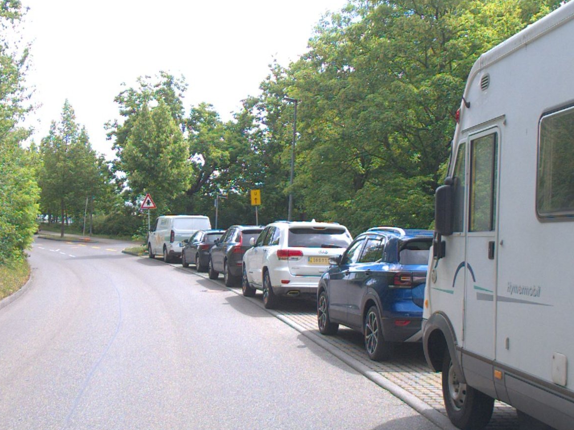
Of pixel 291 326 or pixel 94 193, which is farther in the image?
pixel 94 193

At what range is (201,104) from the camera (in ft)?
215

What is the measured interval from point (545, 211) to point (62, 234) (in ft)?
185

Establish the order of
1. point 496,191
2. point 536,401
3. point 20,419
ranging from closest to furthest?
point 536,401
point 496,191
point 20,419

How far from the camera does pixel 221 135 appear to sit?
59.3 meters

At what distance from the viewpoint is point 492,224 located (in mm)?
5733

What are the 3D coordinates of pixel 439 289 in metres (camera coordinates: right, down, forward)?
(1.26, 0.59, 6.72)

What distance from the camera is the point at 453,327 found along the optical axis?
6.32 meters

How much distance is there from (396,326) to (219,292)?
1188cm

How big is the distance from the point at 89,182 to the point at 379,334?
5101 cm

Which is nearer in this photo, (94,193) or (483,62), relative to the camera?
(483,62)

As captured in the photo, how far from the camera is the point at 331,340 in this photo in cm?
1160

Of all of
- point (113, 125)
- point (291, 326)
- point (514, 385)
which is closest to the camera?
point (514, 385)

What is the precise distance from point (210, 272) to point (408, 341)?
16109mm

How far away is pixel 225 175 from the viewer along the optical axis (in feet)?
199

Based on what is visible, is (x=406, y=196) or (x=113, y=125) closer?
(x=406, y=196)

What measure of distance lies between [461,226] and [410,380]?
8.62ft

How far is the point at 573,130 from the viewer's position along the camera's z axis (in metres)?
5.94

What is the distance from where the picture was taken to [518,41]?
5.25 metres

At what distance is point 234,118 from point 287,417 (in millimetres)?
60074

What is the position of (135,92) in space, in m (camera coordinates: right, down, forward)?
(-11.39, -8.83, 59.80)

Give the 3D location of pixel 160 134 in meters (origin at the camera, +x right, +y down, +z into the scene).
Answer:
(-6.67, -4.02, 41.63)

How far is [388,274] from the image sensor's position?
9.58 m
